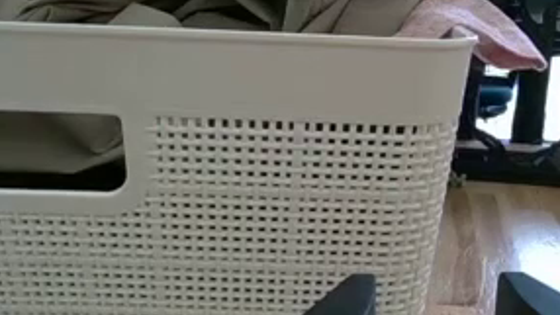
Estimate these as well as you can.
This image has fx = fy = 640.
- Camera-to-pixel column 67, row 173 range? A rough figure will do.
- 262 mm
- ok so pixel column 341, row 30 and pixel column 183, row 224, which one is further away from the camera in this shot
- Pixel column 341, row 30
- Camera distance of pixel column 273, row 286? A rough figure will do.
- 225 mm
